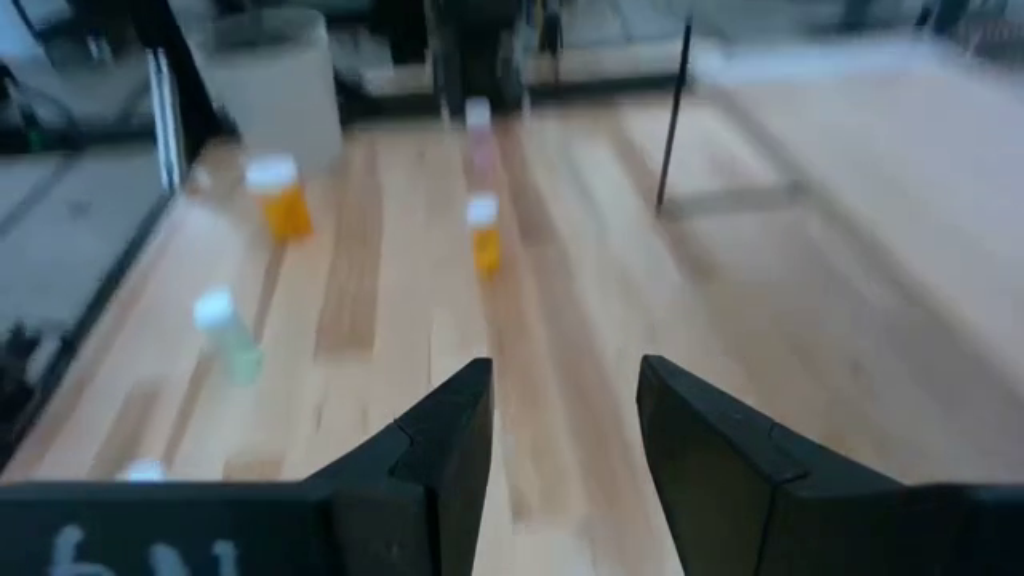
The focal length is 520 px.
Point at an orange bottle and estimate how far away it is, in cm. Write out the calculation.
Location: (272, 170)
Edges: (266, 156), (289, 239)
Apparent size = √((289 - 266)² + (239 - 156)²) = 86 px
True size ≈ 7.9 cm
Distance from the camera = focal length · true size / apparent size = 520 · 7.9 / 86 = 47.8 cm
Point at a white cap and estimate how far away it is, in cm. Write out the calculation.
Location: (215, 304)
Edges: (194, 312), (232, 303)
Apparent size = √((232 - 194)² + (312 - 303)²) = 39 px
True size ≈ 2.5 cm
Distance from the camera = focal length · true size / apparent size = 520 · 2.5 / 39 = 33.3 cm
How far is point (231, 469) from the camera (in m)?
0.326
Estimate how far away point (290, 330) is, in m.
0.415
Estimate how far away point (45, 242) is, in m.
0.517
